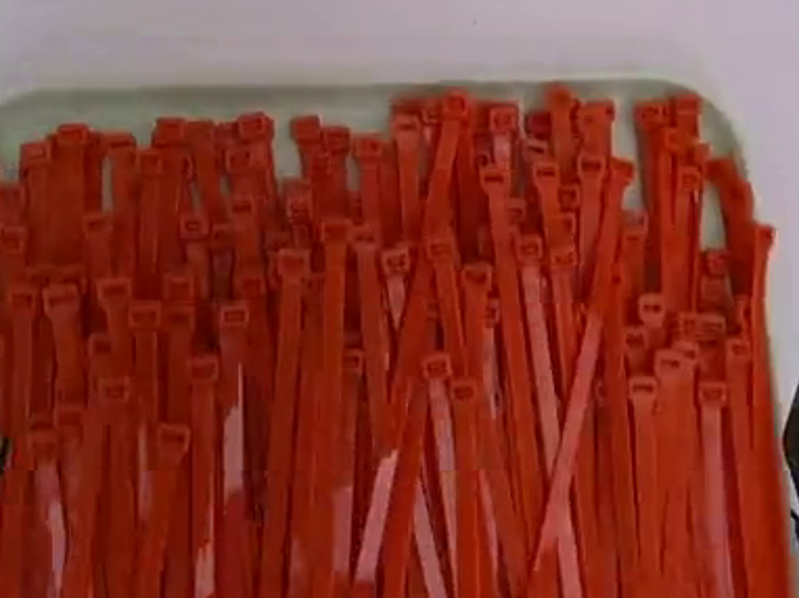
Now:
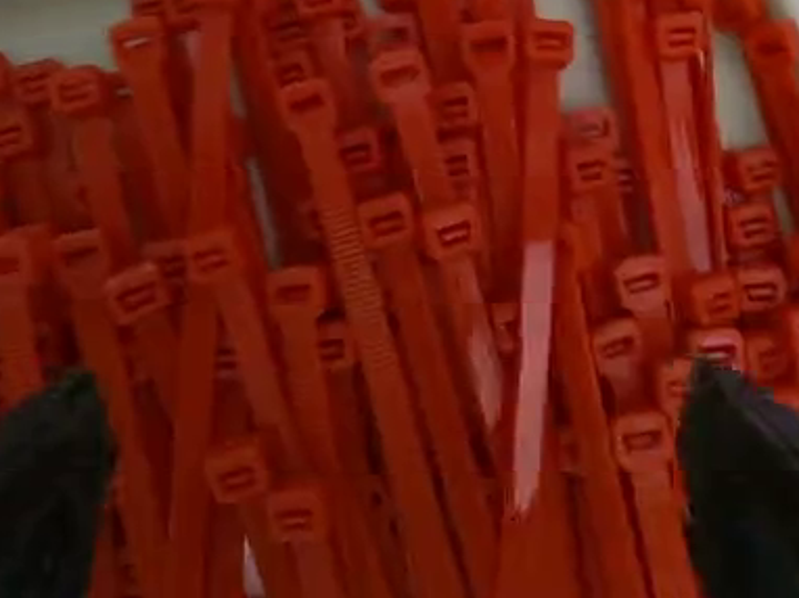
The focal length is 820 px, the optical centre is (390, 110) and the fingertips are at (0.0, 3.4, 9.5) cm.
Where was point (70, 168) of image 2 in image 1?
[350, 188]
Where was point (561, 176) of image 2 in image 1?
[618, 243]
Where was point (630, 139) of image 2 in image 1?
[654, 230]
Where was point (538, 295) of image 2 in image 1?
[598, 304]
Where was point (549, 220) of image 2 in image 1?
[608, 265]
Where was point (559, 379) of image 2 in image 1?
[602, 351]
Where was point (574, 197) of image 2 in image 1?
[622, 255]
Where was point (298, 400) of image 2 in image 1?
[470, 335]
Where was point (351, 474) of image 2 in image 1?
[489, 383]
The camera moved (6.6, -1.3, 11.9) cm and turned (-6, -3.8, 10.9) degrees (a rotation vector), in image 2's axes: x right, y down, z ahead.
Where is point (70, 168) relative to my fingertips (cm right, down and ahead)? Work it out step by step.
Same point in image 1: (350, 188)
Lens distortion: small
With the camera's turn undone = (350, 188) rotated by (6, 3.8, -10.9) degrees = (411, 103)
Shift in x = 411 - 70 = 341 px
Pixels from centre = 411 - 390 = 21 px
Depth = (focal length * move right - pixels from centre * move ahead) / shift = (820 * 6.6 - 21 * 11.9) / 341 = (5412 - 249.9) / 341 = 5162.1 / 341 = 15.1 cm
Right of the camera = (x - centre x) * depth / focal length = (70 - 390) * 15.1 / 820 = -5.9 cm
Down from the camera = (y - centre y) * depth / focal length = (168 - 110) * 15.1 / 820 = 1.1 cm
From the fingertips = (right, down, depth) - fingertips = (-5.9, 1.1, 15.1) - (0.0, 3.4, 9.5) = (-5.9, -2.3, 5.6) cm
Between the fingers? no
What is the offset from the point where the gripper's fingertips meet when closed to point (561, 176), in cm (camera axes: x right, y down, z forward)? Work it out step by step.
Same point in image 1: (618, 243)
Lens distortion: small
With the camera's turn undone = (618, 243) rotated by (6, 3.8, -10.9) degrees = (689, 107)
Shift in x = 689 - 561 = 128 px
Pixels from centre = 689 - 390 = 299 px
Depth = (focal length * move right - pixels from centre * move ahead) / shift = (820 * 6.6 - 299 * 11.9) / 128 = (5412 - 3558.1) / 128 = 1853.9 / 128 = 14.5 cm
Right of the camera = (x - centre x) * depth / focal length = (561 - 390) * 14.5 / 820 = 3.0 cm
Down from the camera = (y - centre y) * depth / focal length = (176 - 110) * 14.5 / 820 = 1.2 cm
From the fingertips = (right, down, depth) - fingertips = (3.0, 1.2, 14.5) - (0.0, 3.4, 9.5) = (3.0, -2.2, 5.0) cm
Between the fingers? no
